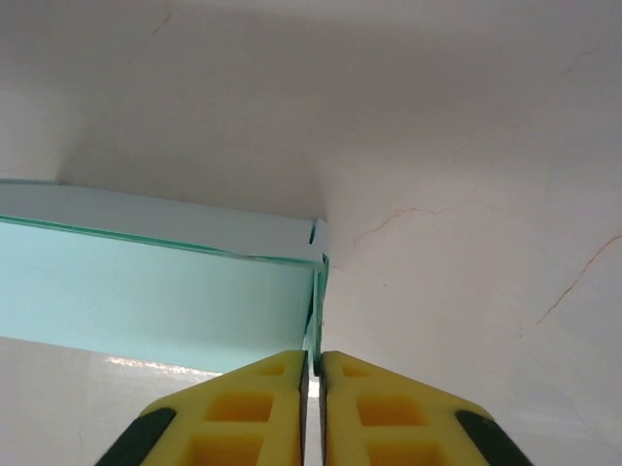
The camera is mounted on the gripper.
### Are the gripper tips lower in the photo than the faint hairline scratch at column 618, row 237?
yes

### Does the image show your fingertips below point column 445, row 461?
no

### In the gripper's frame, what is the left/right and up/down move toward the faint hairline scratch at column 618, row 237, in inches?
6.7 to the right; 1.0 down

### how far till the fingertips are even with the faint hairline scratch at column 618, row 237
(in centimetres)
11.9

